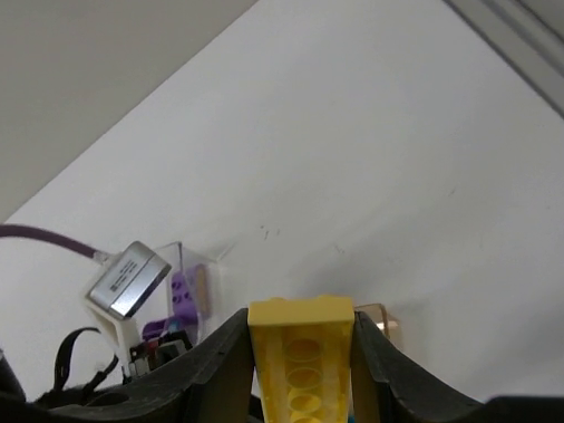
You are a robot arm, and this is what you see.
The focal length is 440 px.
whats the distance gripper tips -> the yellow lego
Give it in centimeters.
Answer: ~1.9 centimetres
